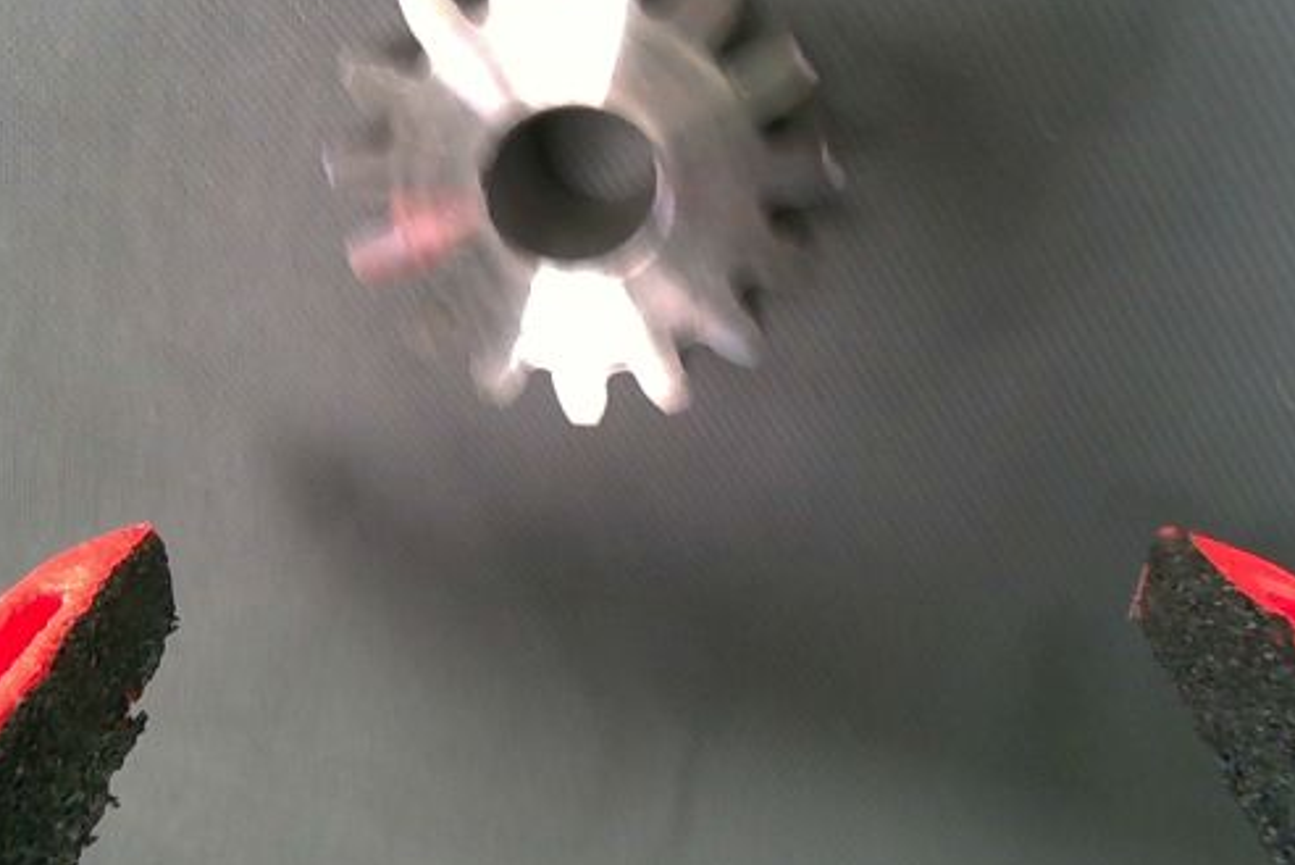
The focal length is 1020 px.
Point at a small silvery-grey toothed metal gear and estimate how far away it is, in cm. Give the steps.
Position in the image: (576, 277)
Edges: (363, 63), (792, 267)
Size in pixels = sqrt((792 - 363)^2 + (267 - 63)^2) = 475 px
True size: about 3.9 cm
Depth = focal length * true size / size in pixels = 1020 * 3.9 / 475 = 8.4 cm
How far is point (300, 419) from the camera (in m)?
0.12
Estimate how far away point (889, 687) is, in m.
0.13
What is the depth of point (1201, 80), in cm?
9.4
